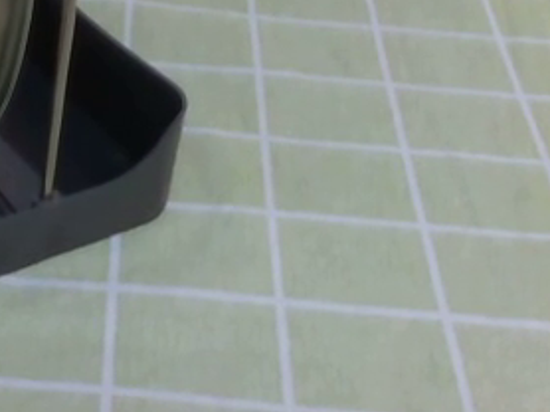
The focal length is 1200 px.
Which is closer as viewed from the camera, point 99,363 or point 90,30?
point 99,363

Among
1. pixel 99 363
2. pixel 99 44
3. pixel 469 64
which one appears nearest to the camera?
pixel 99 363

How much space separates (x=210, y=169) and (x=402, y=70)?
9.9cm

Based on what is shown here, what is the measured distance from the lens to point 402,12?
0.477 metres

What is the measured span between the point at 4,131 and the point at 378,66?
143 millimetres

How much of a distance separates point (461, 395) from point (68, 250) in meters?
0.115

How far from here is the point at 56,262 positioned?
335mm

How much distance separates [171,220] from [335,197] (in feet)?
0.183

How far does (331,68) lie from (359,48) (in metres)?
0.019

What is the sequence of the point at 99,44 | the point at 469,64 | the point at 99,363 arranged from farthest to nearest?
1. the point at 469,64
2. the point at 99,44
3. the point at 99,363

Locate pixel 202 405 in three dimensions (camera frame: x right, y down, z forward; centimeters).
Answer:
(-1.8, 5.1, 30.8)

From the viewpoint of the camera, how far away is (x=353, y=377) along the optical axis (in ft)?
1.070

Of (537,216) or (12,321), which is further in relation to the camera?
(537,216)

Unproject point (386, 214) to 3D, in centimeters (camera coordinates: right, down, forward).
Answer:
(3.5, 0.3, 38.0)

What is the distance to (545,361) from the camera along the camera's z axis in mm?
345

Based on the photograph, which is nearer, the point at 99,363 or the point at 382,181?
the point at 99,363

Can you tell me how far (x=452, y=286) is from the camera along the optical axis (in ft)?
1.186

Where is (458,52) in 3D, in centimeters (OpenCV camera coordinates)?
(6.8, -5.7, 46.2)

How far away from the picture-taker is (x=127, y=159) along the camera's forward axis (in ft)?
1.231

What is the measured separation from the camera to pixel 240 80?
0.421 metres

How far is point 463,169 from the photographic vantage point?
406 mm

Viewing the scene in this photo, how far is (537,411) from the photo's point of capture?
331 mm

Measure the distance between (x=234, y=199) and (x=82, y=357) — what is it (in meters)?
0.082
